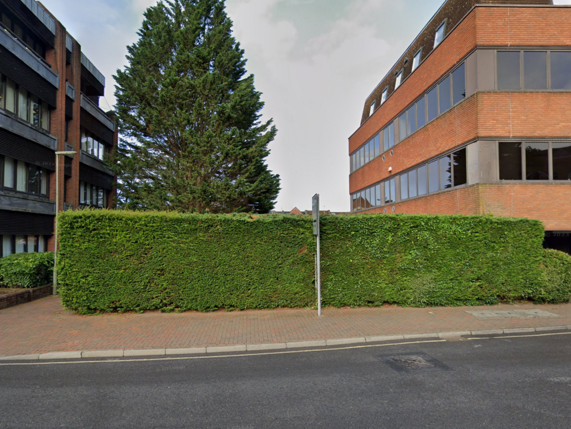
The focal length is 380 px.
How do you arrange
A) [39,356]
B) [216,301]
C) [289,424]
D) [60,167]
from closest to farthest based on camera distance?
1. [289,424]
2. [39,356]
3. [216,301]
4. [60,167]

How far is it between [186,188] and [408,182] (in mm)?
11241

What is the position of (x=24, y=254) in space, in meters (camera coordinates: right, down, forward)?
(-10.30, 1.56, 14.42)

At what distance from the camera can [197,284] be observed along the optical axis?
10327mm

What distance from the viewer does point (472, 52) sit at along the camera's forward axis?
14.1 meters

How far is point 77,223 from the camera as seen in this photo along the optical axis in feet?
32.6

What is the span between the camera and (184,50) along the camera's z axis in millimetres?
18797

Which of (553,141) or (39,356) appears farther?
(553,141)

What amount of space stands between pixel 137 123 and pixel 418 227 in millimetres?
14956

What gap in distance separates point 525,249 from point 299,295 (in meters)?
6.96

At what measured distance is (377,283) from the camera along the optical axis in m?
11.1

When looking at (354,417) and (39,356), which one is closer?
(354,417)

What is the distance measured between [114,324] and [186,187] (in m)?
10.2

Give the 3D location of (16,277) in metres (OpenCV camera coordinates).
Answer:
(-9.64, 2.27, 13.11)

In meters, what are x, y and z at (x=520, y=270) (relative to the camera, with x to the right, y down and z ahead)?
(6.98, 1.67, 11.61)

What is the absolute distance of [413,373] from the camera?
19.3 feet

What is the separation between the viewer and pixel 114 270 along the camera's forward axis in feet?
32.9

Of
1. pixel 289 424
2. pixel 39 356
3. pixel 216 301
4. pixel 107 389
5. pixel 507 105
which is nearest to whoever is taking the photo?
pixel 289 424

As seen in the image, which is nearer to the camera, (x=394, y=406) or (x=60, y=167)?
(x=394, y=406)

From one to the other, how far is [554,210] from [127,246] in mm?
14161

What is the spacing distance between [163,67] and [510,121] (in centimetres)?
1636

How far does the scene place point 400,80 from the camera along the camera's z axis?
22.1 meters

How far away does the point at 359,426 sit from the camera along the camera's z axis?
161 inches
